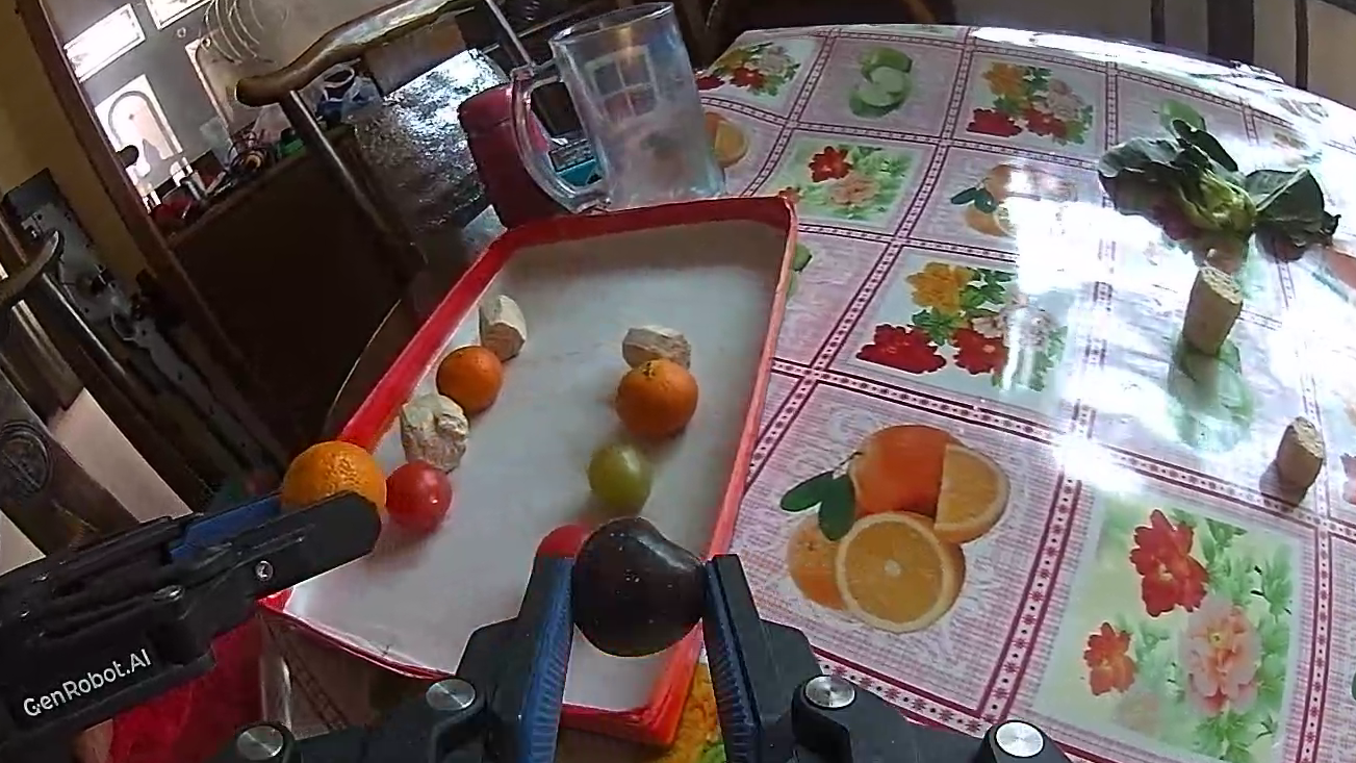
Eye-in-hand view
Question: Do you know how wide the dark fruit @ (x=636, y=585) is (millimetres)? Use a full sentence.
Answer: In reality, the dark fruit @ (x=636, y=585) is 26mm wide.

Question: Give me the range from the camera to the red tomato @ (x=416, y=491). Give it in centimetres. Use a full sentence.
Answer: The red tomato @ (x=416, y=491) appears at a camera distance of 27.1cm.

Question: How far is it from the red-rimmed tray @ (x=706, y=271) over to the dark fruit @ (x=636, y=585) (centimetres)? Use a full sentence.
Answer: The red-rimmed tray @ (x=706, y=271) and the dark fruit @ (x=636, y=585) sit about 28.1cm from each other.

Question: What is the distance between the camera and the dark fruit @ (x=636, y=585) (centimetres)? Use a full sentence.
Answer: From where the picture was taken, the dark fruit @ (x=636, y=585) is about 11.7cm away.

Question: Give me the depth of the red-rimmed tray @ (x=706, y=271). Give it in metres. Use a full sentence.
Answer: The red-rimmed tray @ (x=706, y=271) appears at a camera distance of 0.371m.

